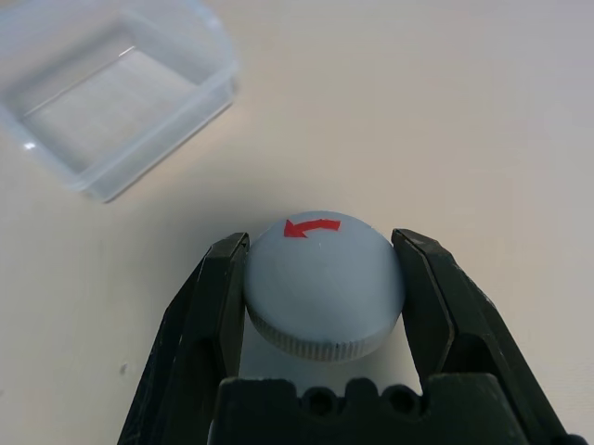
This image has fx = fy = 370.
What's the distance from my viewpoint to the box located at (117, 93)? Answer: 8.7 in
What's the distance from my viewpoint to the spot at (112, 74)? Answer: 9.0 in
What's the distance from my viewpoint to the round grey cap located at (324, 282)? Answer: 4.2 in
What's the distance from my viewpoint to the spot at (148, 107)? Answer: 8.4 in
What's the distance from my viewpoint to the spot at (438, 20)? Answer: 9.3 in
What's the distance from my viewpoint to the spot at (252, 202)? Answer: 6.8 in
